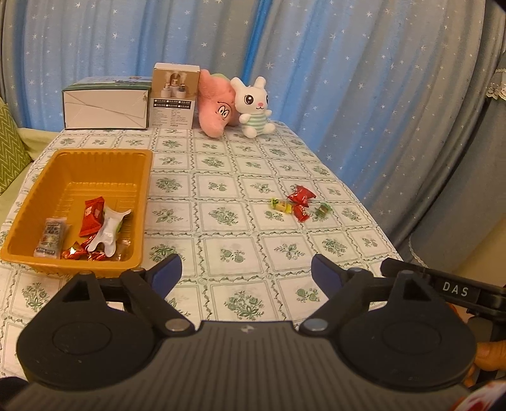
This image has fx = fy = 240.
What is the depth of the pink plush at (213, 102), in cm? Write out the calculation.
Physical span ≈ 11.0 cm
Endpoints: (197, 104), (234, 101)
Span in the image = sqrt((234 - 197)^2 + (104 - 101)^2) = 37 px
Distance = focal length * physical span / span in the image = 240 * 11.0 / 37 = 71.4 cm
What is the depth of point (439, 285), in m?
0.128
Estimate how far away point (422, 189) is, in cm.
106.9
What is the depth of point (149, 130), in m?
0.623
